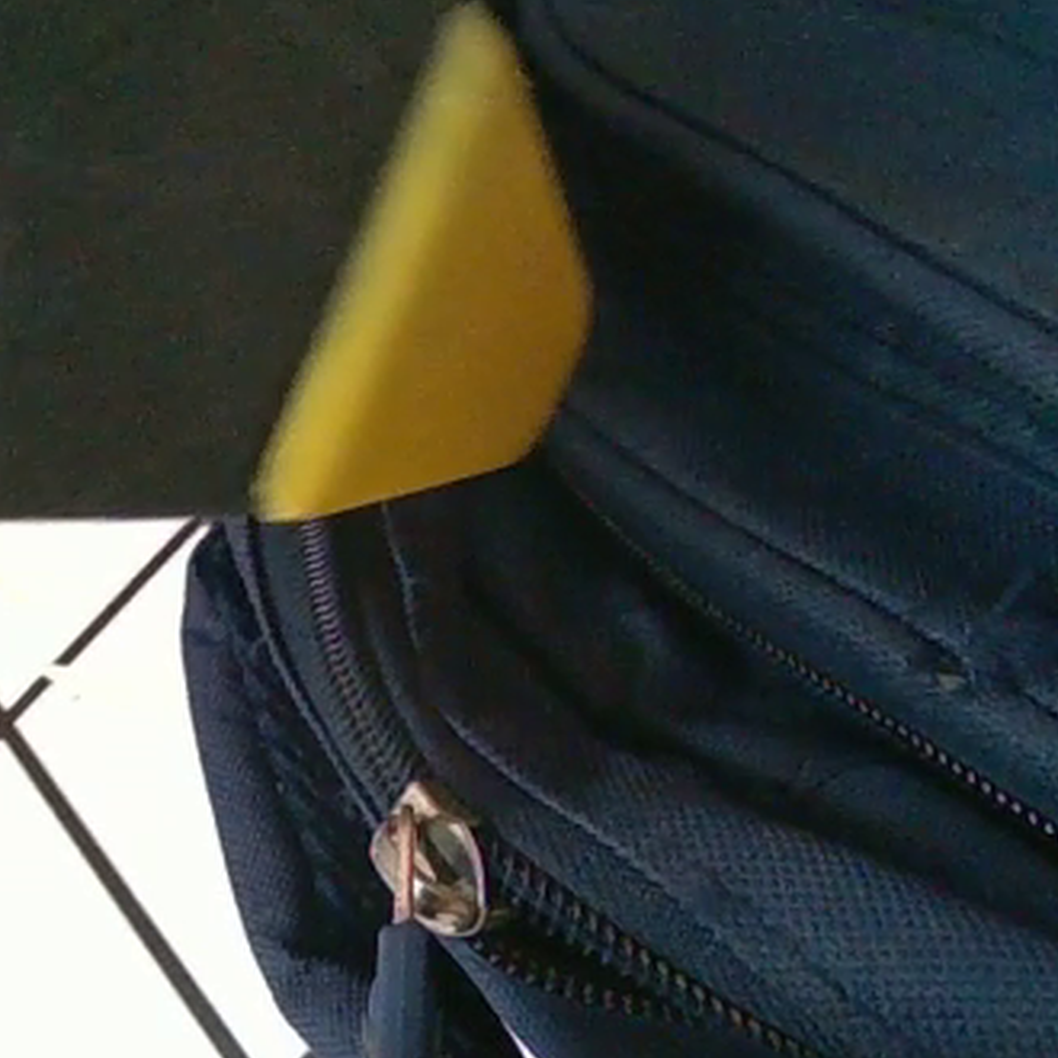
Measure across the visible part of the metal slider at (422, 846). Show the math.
Actual span ≈ 1.5 cm
Edges: (403, 797), (458, 937)
Span in pixels = sqrt((458 - 403)^2 + (937 - 797)^2) = 150 px
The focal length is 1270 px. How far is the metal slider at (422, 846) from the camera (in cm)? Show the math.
Depth = focal length * actual span / span in pixels = 1270 * 1.5 / 150 = 12.7 cm
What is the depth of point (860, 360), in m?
0.137
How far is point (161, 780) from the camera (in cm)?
23.3
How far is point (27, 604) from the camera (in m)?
0.266
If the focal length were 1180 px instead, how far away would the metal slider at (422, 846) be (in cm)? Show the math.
Depth = focal length * actual span / span in pixels = 1180 * 1.5 / 150 = 11.8 cm
